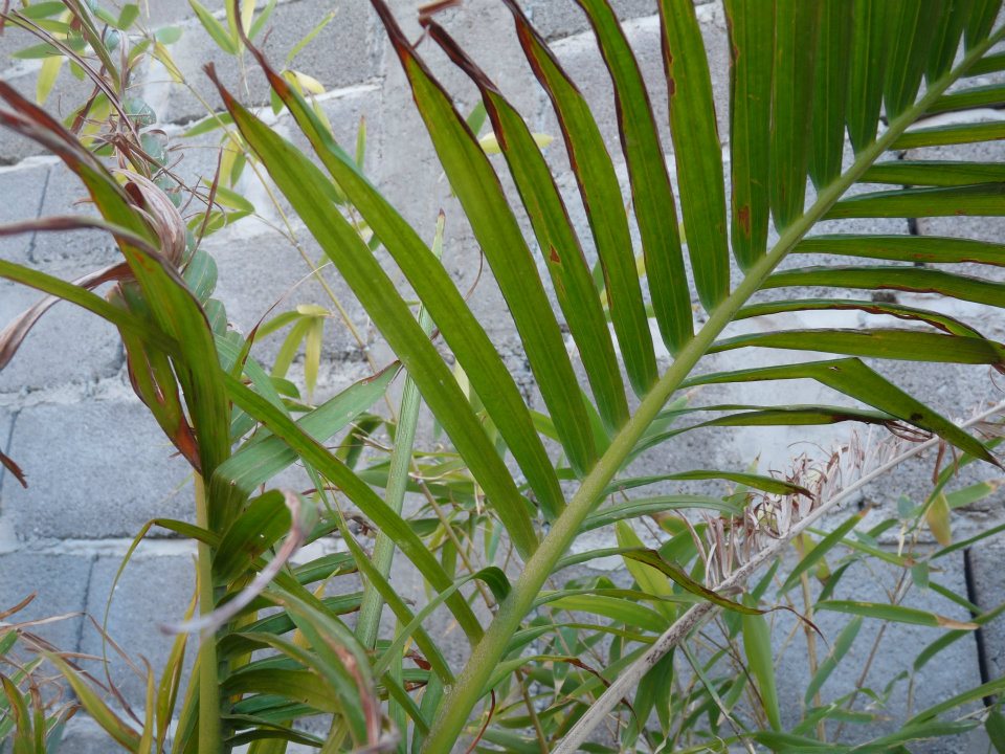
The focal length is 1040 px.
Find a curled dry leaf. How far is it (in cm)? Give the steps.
Position in the image: (258, 580)
Opposite edges: (194, 633), (304, 516)
Size in pixels = √((304 − 194)² + (633 − 516)²) = 161 px
True size ≈ 10.0 cm
Depth = focal length × true size / size in pixels = 1040 × 10.0 / 161 = 64.6 cm
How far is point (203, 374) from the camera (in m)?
0.913
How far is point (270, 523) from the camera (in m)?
0.942
